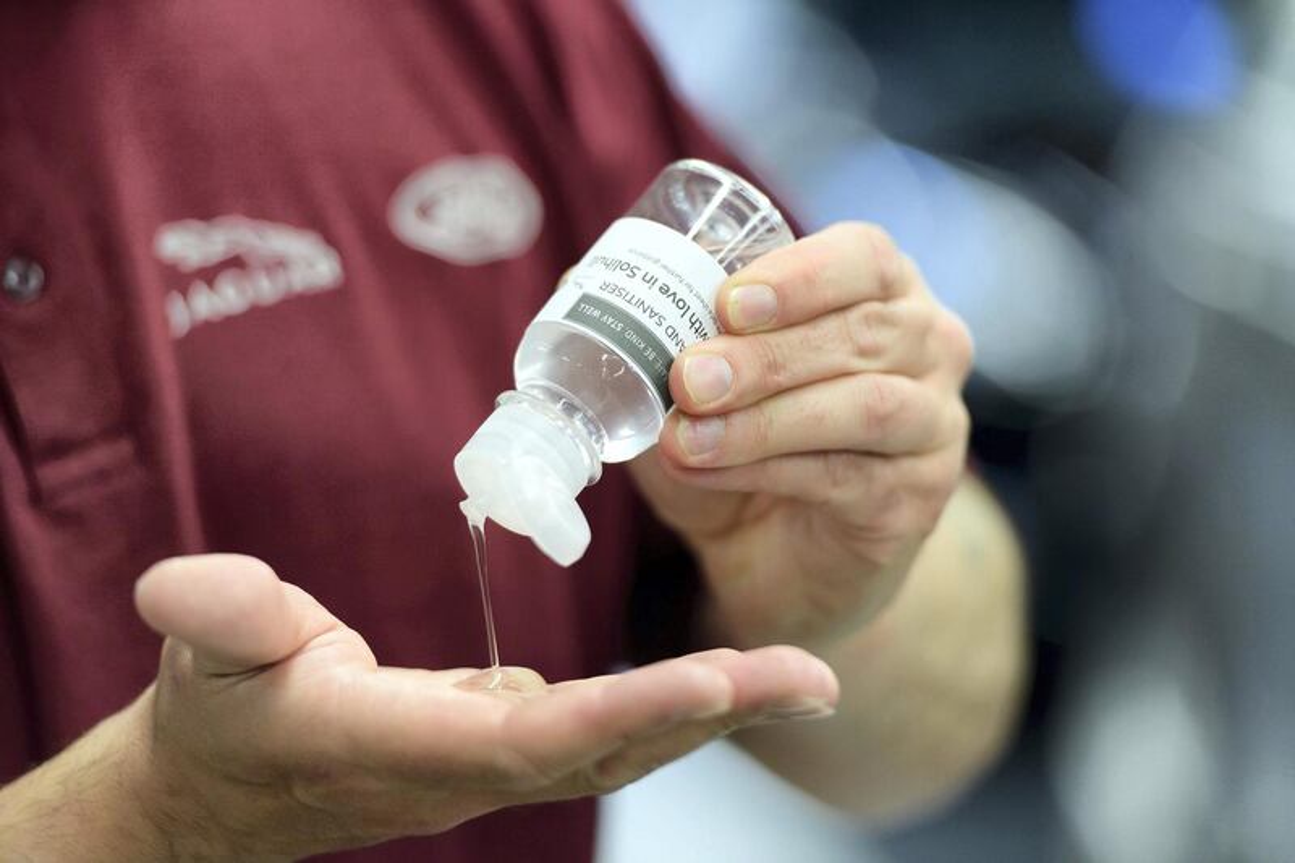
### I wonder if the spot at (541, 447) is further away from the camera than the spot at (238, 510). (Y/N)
N

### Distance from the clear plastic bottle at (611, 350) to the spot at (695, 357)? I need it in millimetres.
approximately 20mm

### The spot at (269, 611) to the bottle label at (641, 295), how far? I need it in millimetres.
approximately 120mm

